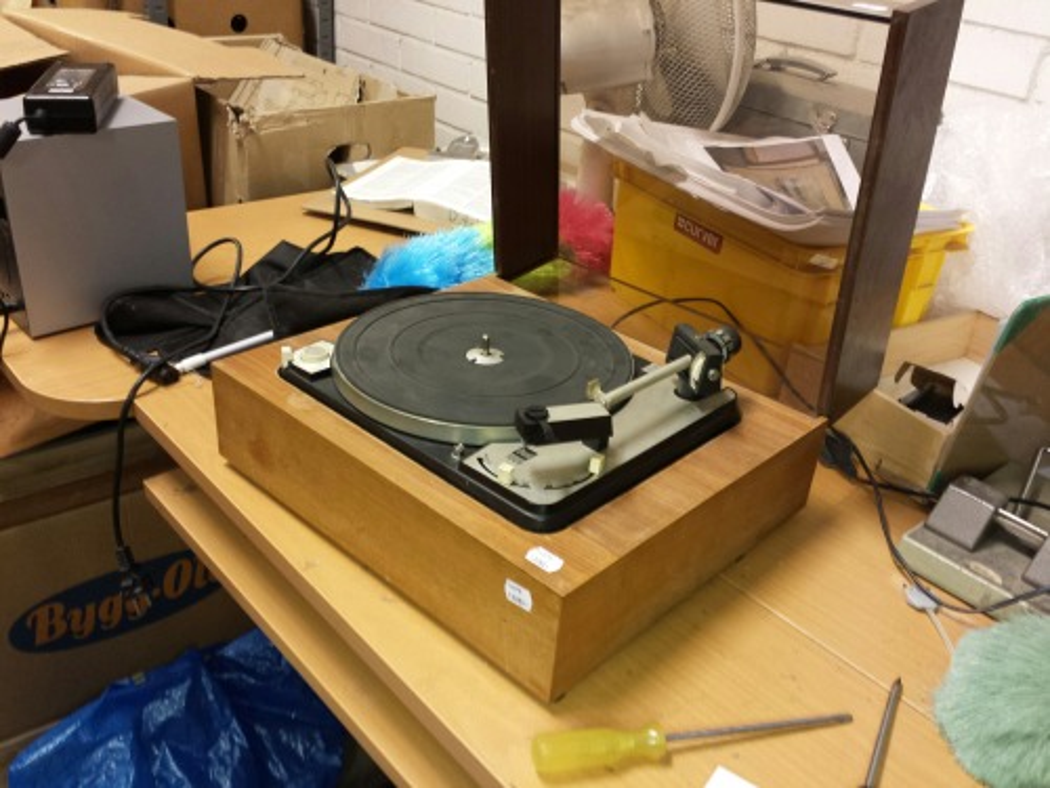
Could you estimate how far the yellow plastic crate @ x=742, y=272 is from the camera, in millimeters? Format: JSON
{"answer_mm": 1530}

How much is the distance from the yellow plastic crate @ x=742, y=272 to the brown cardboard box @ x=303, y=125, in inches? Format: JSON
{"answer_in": 30.3}

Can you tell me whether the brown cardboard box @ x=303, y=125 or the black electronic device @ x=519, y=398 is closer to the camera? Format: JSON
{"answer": "black electronic device"}

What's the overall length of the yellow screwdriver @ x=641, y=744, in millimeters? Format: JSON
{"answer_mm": 248}

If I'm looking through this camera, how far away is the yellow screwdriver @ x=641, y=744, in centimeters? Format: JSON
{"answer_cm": 112.7}

